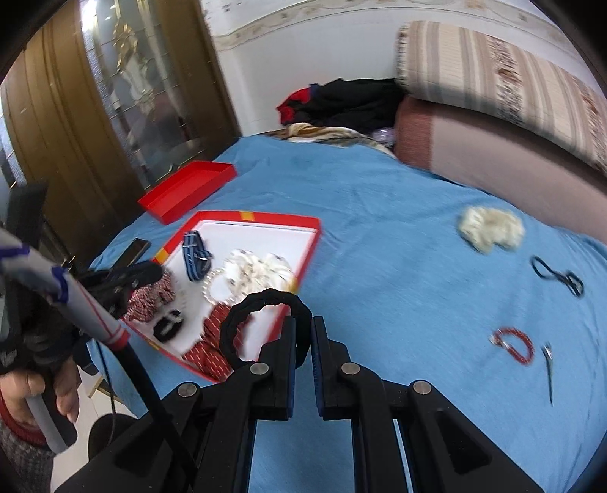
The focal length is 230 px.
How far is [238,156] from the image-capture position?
0.615m

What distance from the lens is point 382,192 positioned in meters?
0.403

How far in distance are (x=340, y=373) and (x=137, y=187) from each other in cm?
103.3

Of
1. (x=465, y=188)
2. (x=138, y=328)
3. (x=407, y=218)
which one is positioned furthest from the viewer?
(x=465, y=188)

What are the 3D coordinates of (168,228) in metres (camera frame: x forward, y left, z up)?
(0.453, 0.288, 0.073)

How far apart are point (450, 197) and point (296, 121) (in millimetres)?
535

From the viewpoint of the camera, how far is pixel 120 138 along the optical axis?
612 mm

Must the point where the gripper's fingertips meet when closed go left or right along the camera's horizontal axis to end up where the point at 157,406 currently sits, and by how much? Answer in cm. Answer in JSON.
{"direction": "left", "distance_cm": 3.4}

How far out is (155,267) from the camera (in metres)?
0.183

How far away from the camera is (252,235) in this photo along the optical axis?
1.242 feet

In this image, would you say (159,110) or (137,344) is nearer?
(137,344)

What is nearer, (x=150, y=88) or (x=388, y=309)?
(x=388, y=309)

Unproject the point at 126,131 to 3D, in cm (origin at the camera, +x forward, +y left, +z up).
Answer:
(62.3, 68.4, 51.2)

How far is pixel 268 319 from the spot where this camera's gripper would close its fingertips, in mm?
145

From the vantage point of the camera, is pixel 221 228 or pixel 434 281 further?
pixel 221 228

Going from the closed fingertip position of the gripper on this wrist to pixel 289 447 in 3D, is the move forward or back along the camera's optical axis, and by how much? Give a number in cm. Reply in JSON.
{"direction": "forward", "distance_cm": 3.9}

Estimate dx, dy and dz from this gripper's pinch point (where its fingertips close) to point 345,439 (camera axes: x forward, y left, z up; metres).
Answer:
(0.036, -0.041, -0.128)

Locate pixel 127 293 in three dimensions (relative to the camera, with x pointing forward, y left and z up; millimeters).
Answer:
(131, 122, -23)

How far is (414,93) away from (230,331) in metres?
0.566

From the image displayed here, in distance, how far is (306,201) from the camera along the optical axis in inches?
16.62

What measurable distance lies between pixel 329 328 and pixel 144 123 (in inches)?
39.88

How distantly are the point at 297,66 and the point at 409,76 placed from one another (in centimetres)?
58.3

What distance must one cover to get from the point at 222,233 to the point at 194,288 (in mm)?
122

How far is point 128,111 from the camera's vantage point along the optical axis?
0.585 meters

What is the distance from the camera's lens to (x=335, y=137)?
559 mm

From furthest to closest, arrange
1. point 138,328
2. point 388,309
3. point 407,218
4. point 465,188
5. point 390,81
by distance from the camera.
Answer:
point 390,81, point 465,188, point 407,218, point 138,328, point 388,309

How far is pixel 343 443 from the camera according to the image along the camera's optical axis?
0.534 feet
